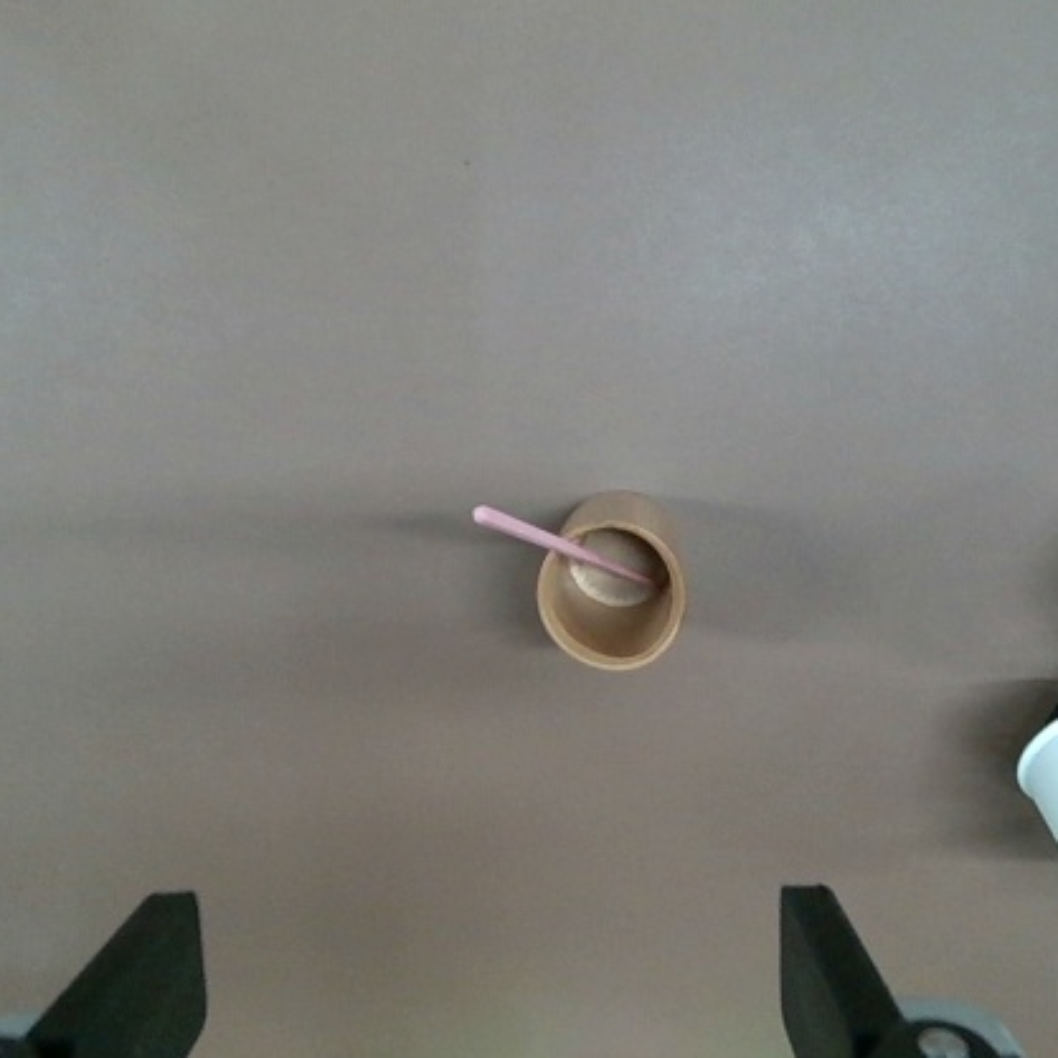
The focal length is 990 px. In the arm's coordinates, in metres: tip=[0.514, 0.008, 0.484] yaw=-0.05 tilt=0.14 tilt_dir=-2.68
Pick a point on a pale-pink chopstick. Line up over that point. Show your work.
Pale-pink chopstick: at (564, 546)
Where the gripper would land: (619, 521)
Offset right in the image: about -0.027 m
Offset up in the image: about -0.007 m
Image right, in the arm's axes = (cos(yaw), sin(yaw)) = (cos(-0.05), sin(-0.05)) = (0.999, -0.050)
Image up, in the arm's axes = (-sin(yaw), cos(yaw)) = (0.050, 0.999)
Move = offset right * image right + offset up * image up = -0.027 * (0.999, -0.050) + (-0.007) * (0.050, 0.999) = (-0.027, -0.006) m
Goal = tip + move = (0.514, 0.008) + (-0.027, -0.006) = (0.487, 0.002) m
Length of the move = sqrt((-0.027)^2 + (-0.006)^2) = 0.028 m
Lined up already (within 0.02 m)? 0.028 >= 0.02, so no
